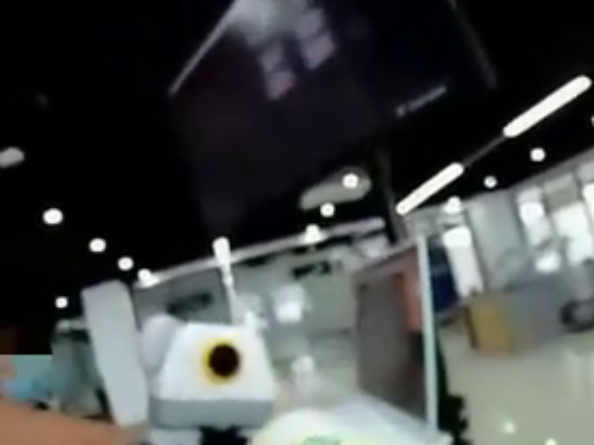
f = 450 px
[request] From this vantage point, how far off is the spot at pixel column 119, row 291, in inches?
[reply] around 253.3 in
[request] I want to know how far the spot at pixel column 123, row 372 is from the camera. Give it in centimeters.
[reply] around 599.3 cm
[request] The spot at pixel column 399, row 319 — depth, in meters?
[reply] around 0.579 m
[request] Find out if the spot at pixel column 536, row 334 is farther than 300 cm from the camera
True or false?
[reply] true
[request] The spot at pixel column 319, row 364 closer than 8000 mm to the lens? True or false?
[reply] true
